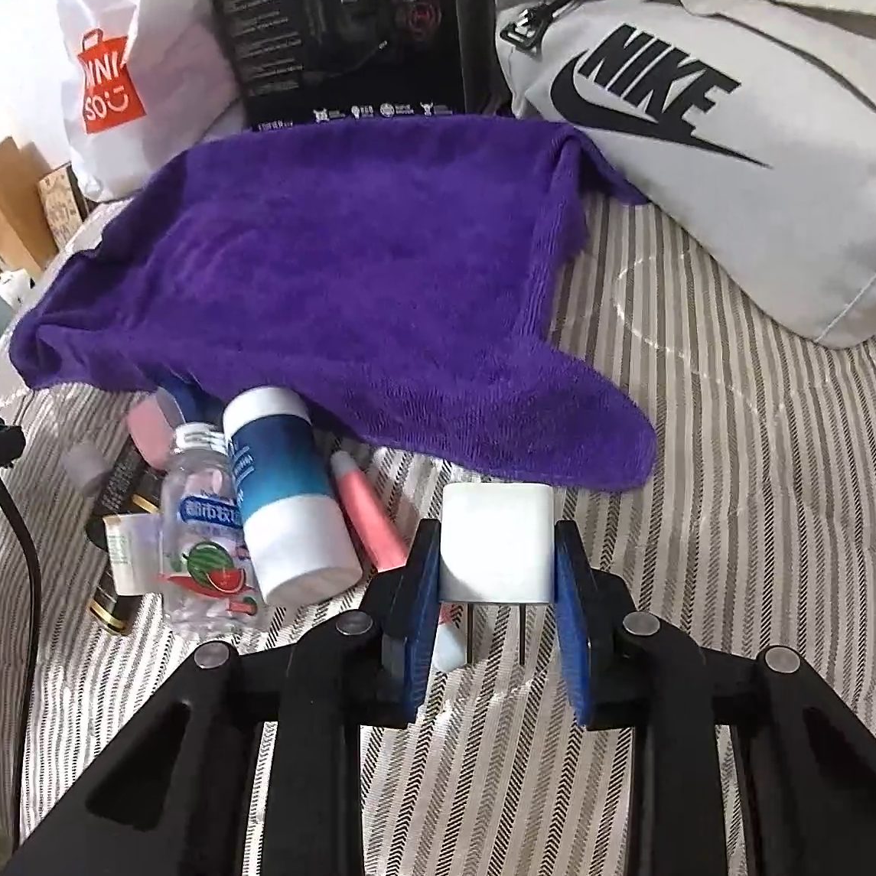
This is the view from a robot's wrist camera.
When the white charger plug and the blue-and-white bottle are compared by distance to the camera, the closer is the white charger plug.
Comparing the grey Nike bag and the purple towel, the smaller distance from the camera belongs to the grey Nike bag.
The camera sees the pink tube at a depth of 15.2 centimetres.
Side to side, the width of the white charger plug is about 2.5 centimetres.
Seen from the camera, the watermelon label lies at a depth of 13.4 centimetres.
